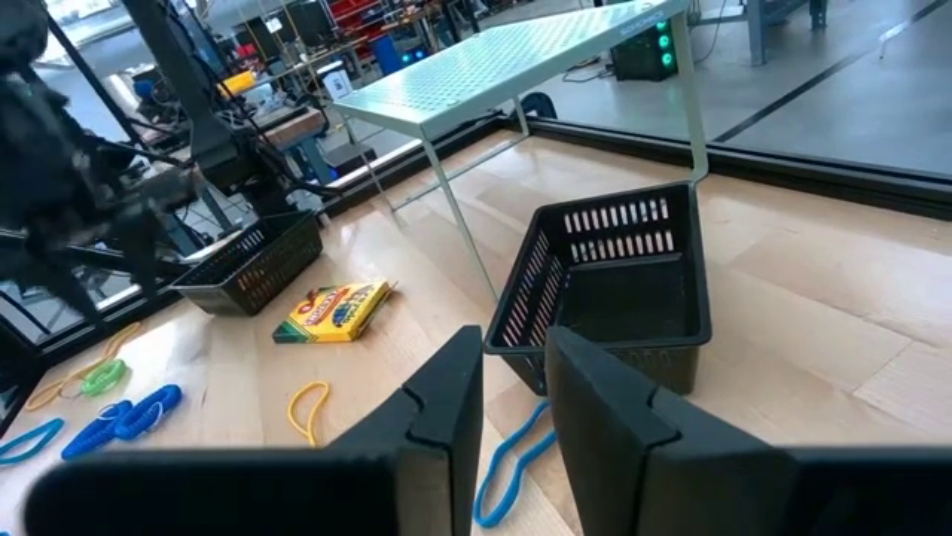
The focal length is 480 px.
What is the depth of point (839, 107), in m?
2.162
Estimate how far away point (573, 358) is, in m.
0.089
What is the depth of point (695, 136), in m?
0.414
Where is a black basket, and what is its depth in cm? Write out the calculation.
Pixel: (243, 276)
Edges: (202, 307), (315, 222)
Span in the image = √((315 - 202)² + (307 - 222)²) = 141 px
Real span ≈ 16.0 cm
Depth = focal length × real span / span in the image = 480 × 16.0 / 141 = 54.5 cm
